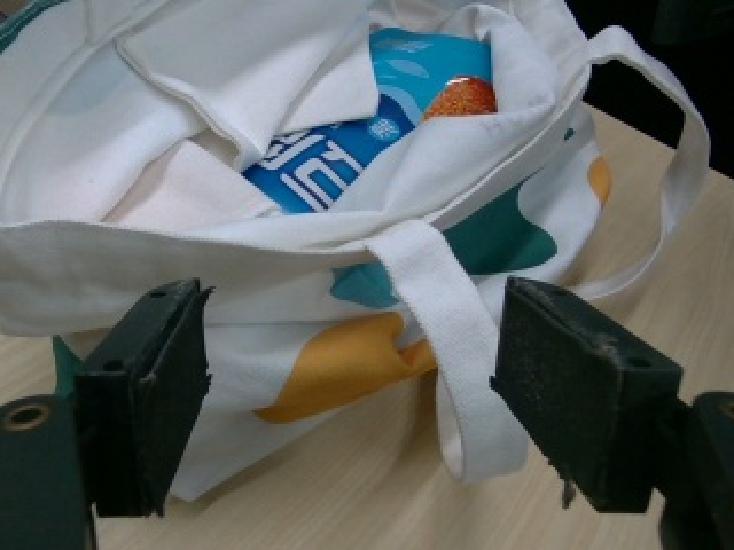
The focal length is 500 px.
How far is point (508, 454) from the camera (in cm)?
15.9
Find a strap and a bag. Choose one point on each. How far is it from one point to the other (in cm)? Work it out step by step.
Strap: pixel (480, 431), depth ≈ 14.8 cm
Bag: pixel (115, 101), depth ≈ 20.6 cm
Offset across the image ≈ 17.7 cm
Depth offset = 20.6 - 14.8 = 5.8 cm
Total distance = √(offset across the image² + depth offset²) = √(17.7² + 5.8²) = 18.6 cm
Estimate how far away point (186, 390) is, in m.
0.087
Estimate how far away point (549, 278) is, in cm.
22.6
